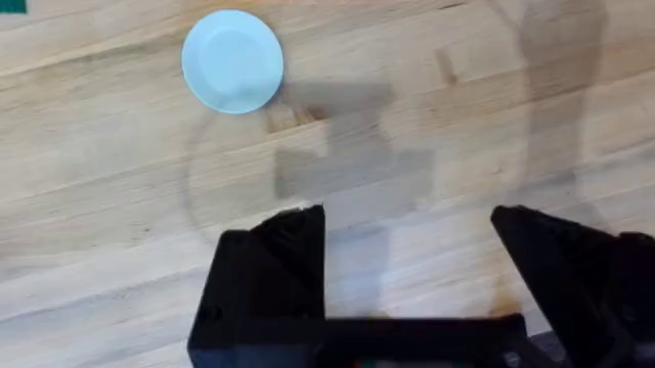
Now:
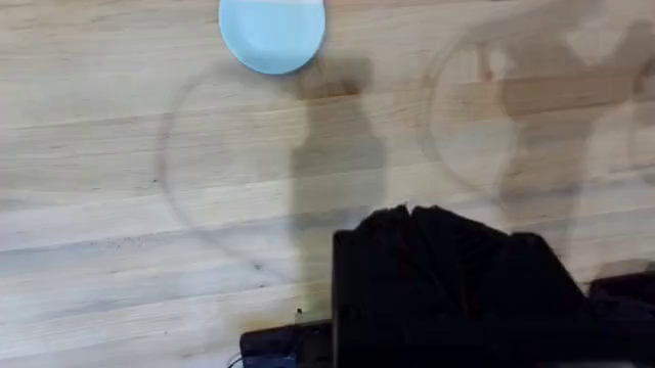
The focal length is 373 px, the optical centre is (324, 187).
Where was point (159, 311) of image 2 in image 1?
[168, 354]
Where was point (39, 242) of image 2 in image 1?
[50, 302]
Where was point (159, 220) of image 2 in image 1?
[156, 266]
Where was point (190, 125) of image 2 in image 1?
[172, 173]
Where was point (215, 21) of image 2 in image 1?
[180, 74]
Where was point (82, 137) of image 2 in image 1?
[75, 199]
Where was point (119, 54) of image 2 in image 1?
[98, 118]
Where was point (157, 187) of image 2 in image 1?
[150, 236]
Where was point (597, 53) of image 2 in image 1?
[561, 39]
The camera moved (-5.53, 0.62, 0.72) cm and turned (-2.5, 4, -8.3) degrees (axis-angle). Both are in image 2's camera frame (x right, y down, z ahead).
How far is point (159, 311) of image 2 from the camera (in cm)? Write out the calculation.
Same point in image 1: (168, 354)
Lens distortion: small
With the camera's turn undone = (168, 354) rotated by (2.5, -4, 8.3) degrees = (118, 314)
Shift in x = 118 − 159 = -41 px
Pixels from centre = 118 − 324 = -206 px
Depth = (focal length × move right − pixels from centre × move ahead) / shift = (373 × (-5.53) − (-206) × 0.72) / (-41) = (-2062.69 − (-148.32)) / (-41) = -1914.37 / (-41) = 46.7 cm
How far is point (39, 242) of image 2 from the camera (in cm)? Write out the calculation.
Same point in image 1: (50, 302)
Lens distortion: small
With the camera's turn undone = (50, 302) rotated by (2.5, -4, 8.3) degrees = (-3, 246)
Shift in x = -3 − 39 = -42 px
Pixels from centre = -3 − 324 = -327 px
Depth = (focal length × move right − pixels from centre × move ahead) / shift = (373 × (-5.53) − (-327) × 0.72) / (-42) = (-2062.69 − (-235.44)) / (-42) = -1827.25 / (-42) = 43.5 cm
